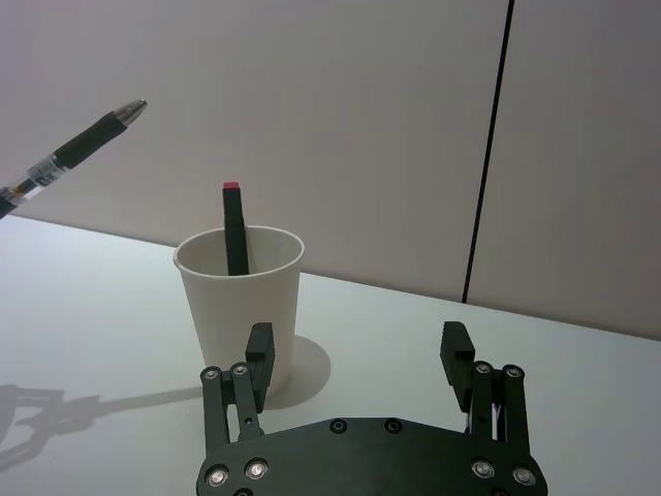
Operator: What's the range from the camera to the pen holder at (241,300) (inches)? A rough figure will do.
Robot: 10
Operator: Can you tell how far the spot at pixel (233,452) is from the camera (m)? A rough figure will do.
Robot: 0.11
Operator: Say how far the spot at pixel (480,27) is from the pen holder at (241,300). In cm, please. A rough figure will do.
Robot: 30
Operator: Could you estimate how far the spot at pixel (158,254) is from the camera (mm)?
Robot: 542
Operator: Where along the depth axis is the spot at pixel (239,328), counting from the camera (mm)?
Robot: 258
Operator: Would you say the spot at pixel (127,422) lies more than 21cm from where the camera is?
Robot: Yes.
